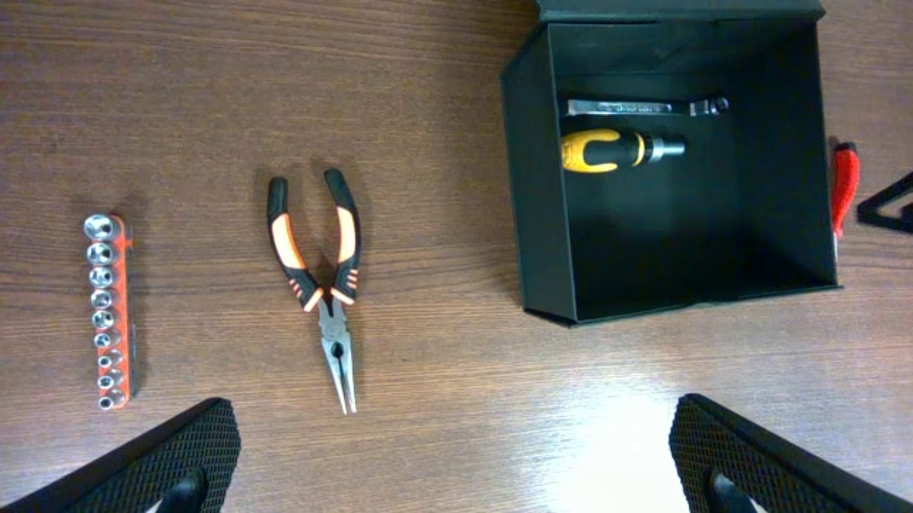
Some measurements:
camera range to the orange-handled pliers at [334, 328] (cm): 30.8
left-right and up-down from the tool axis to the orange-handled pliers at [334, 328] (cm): left by 8.1 and down by 10.6
